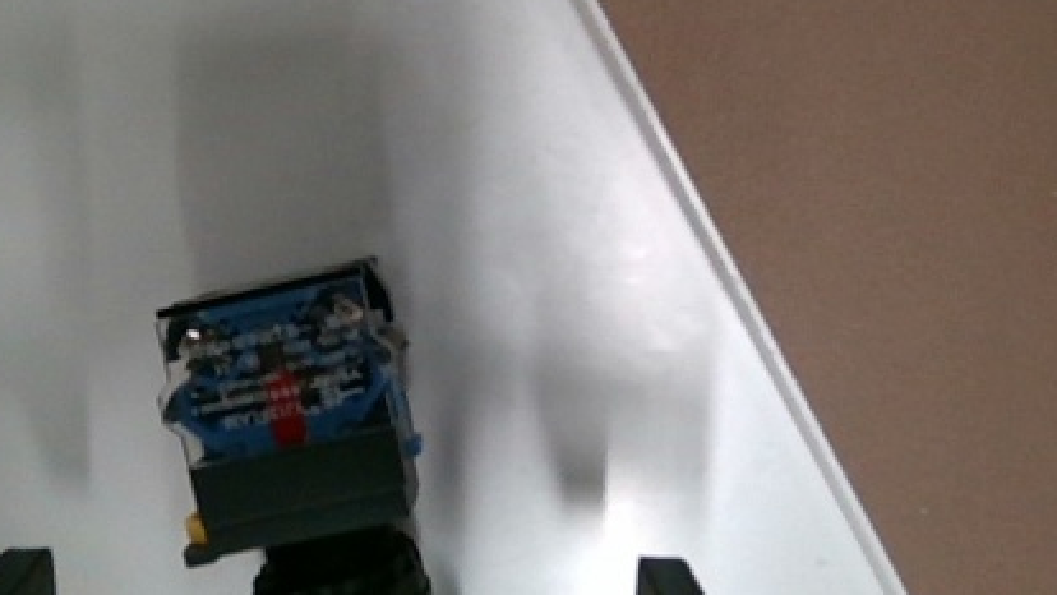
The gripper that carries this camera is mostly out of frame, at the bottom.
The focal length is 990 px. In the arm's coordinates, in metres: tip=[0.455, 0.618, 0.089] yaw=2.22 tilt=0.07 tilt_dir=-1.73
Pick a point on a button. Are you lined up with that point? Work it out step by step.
Button: at (315, 483)
Going straight down, the gripper lands at: (354, 580)
Error right in the image: about -0.004 m
Error up in the image: about 0.021 m
Image right, in the arm's axes = (cos(yaw), sin(yaw)) = (cos(2.22), sin(2.22)) = (-0.605, 0.797)
Image up, in the arm's axes = (-sin(yaw), cos(yaw)) = (-0.797, -0.605)
Move = error right * image right + error up * image up = -0.004 * (-0.605, 0.797) + 0.021 * (-0.797, -0.605) = (-0.014, -0.016) m
Target = tip + move = (0.455, 0.618) + (-0.014, -0.016) = (0.441, 0.602) m
Length of the move = sqrt((-0.014)^2 + (-0.016)^2) = 0.021 m
Lined up (within 0.02 m)? 0.021 >= 0.02, so no
